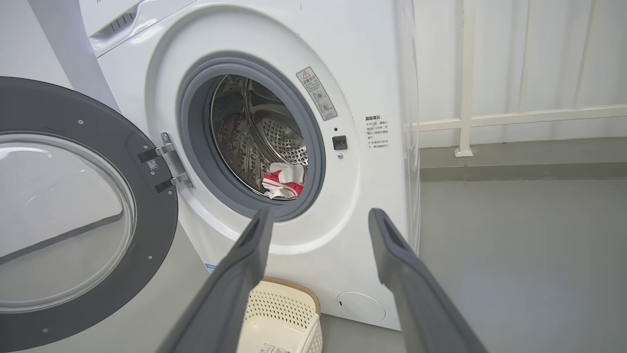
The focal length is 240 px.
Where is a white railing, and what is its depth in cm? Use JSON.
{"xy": [469, 121], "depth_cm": 88.9}
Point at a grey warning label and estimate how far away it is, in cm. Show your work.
Location: (307, 77)
Edge pixels: (303, 70), (332, 117)
Size in the image = sqrt((332 - 303)^2 + (117 - 70)^2) = 55 px
True size ≈ 7.7 cm
Depth = focal length * true size / size in the image = 240 * 7.7 / 55 = 33.6 cm
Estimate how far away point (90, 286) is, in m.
0.402
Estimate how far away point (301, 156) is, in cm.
72.3
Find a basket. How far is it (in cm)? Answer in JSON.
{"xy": [281, 329], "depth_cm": 56.9}
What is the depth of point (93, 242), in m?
0.400
